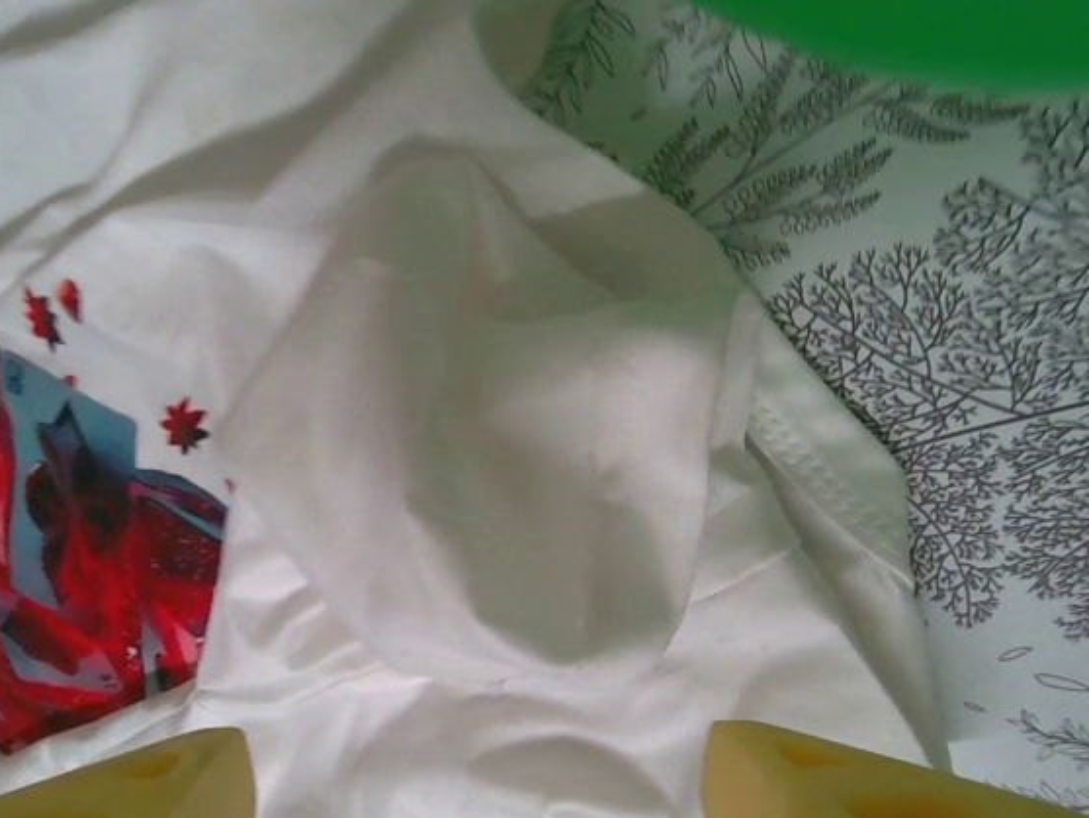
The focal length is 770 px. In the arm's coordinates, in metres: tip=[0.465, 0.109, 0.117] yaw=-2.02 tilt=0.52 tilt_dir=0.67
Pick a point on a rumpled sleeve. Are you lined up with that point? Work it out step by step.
Rumpled sleeve: at (503, 490)
Where the gripper would land: (600, 617)
Gap right in the picture ≈ -0.019 m
Gap up in the picture ≈ 0.021 m
Picture right, in the arm's axes = (cos(yaw), sin(yaw)) = (cos(-2.02), sin(-2.02)) = (-0.434, -0.901)
Picture up, in the arm's axes = (-sin(yaw), cos(yaw)) = (0.901, -0.434)
Move = gap right × picture right + gap up × picture up = -0.019 × (-0.434, -0.901) + 0.021 × (0.901, -0.434) = (0.027, 0.008) m
New position = tip + move = (0.465, 0.109) + (0.027, 0.008) = (0.492, 0.117) m
Distance to move = √(0.027² + 0.008²) = 0.028 m
Lined up (within 0.02 m)? 0.028 ≥ 0.02, so no
